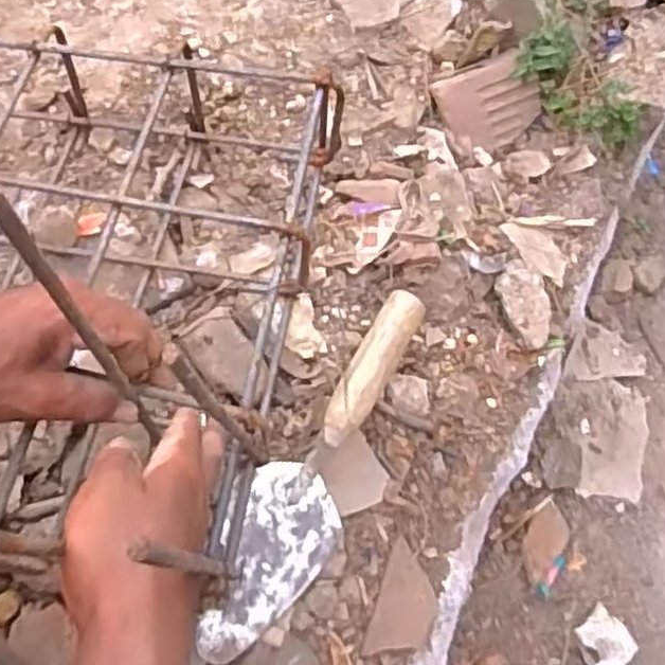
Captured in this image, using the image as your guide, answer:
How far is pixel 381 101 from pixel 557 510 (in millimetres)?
446

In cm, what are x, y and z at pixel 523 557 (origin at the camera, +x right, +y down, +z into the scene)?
(18.1, 20.7, 74.6)

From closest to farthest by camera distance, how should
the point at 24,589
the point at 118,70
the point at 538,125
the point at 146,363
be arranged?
the point at 146,363
the point at 24,589
the point at 118,70
the point at 538,125

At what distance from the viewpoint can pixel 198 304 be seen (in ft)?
2.15

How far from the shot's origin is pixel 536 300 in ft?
2.29

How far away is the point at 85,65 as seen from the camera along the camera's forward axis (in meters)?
0.74

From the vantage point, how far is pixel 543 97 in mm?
788

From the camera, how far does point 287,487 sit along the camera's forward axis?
62.0 centimetres

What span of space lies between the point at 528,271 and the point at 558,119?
0.20m

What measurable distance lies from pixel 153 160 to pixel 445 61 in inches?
13.18

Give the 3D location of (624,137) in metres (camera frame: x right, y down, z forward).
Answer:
(0.321, -0.216, 0.801)

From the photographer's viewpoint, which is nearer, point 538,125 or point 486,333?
point 486,333

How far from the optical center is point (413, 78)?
0.77 m

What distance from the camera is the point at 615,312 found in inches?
33.76

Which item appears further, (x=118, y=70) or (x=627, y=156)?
(x=627, y=156)

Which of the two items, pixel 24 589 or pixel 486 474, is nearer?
pixel 24 589

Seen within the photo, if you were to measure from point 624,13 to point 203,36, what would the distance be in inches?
19.09

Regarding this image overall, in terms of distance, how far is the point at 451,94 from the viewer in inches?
29.97

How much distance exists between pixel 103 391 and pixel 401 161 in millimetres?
408

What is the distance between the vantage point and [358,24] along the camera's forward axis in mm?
780

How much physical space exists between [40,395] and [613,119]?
66.2 centimetres

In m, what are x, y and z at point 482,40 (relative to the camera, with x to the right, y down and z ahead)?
(0.162, -0.315, 0.768)

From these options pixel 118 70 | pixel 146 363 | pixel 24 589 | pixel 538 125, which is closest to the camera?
pixel 146 363
